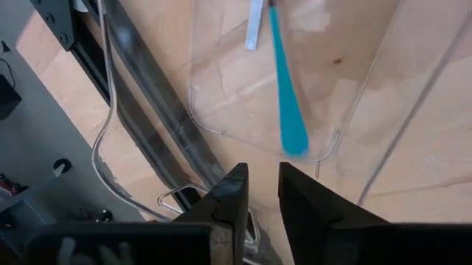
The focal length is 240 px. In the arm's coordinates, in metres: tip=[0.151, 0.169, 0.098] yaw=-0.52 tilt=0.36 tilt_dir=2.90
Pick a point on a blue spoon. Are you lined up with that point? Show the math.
Blue spoon: pixel (292, 125)
Spot straight below the gripper: (294, 103)
Gap right in the picture ≈ -0.001 m
Gap up in the picture ≈ -0.021 m
Picture right, in the arm's axes = (cos(yaw), sin(yaw)) = (cos(-0.52), sin(-0.52)) = (0.868, -0.497)
Picture up, in the arm's axes = (-sin(yaw), cos(yaw)) = (0.497, 0.868)
Move = gap right × picture right + gap up × picture up = -0.001 × (0.868, -0.497) + (-0.021) × (0.497, 0.868) = (-0.011, -0.018) m
New position = tip + move = (0.151, 0.169) + (-0.011, -0.018) = (0.140, 0.151) m
Length of the move = √((-0.011)² + (-0.018)²) = 0.021 m
Lined up (within 0.02 m)? 0.021 ≥ 0.02, so no
